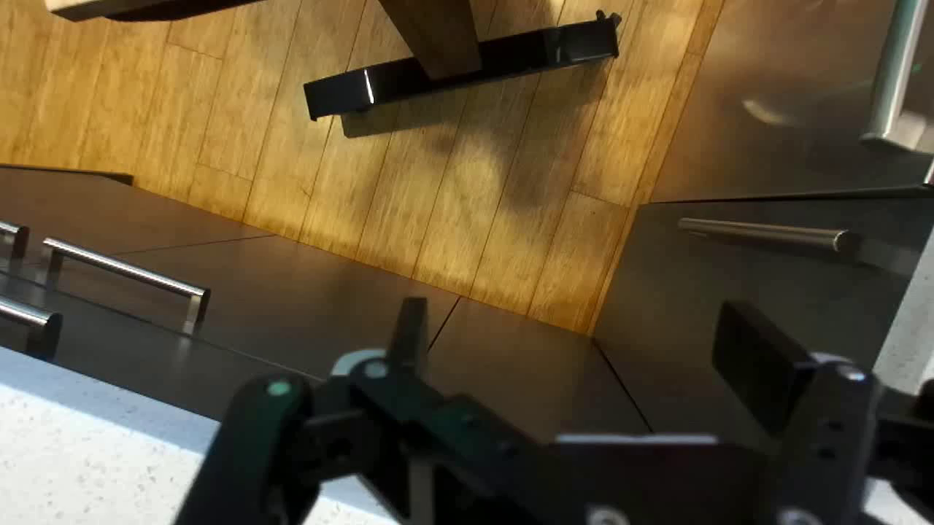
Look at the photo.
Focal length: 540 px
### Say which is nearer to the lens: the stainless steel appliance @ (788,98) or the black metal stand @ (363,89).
the stainless steel appliance

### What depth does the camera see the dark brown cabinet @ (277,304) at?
69.1 cm

